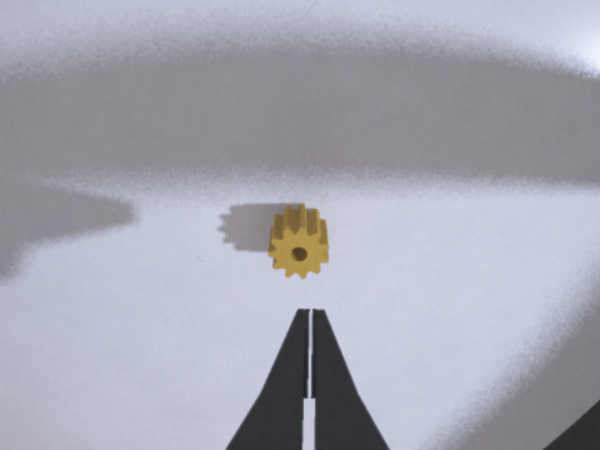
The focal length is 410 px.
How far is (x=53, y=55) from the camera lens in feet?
0.45

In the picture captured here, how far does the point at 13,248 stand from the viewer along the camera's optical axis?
18.4 centimetres

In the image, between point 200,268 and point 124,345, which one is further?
point 124,345

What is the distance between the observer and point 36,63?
5.48 inches

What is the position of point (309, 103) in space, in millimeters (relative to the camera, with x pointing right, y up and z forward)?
(4, 46, 151)

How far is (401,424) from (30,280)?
252 millimetres

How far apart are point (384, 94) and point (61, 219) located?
15.8 centimetres

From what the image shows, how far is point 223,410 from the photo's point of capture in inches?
9.59

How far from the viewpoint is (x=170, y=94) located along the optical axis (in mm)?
149

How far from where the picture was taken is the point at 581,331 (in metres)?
0.21

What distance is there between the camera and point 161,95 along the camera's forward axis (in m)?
0.15

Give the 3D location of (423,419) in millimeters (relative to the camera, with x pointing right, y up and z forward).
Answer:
(84, -134, 250)

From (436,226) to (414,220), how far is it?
0.01m

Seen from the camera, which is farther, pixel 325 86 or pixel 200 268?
pixel 200 268

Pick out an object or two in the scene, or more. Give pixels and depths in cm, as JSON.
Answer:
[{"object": "gear", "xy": [299, 238], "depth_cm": 15.6}]

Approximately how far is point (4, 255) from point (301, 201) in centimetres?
16.9

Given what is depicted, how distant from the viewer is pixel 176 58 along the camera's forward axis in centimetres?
14.2
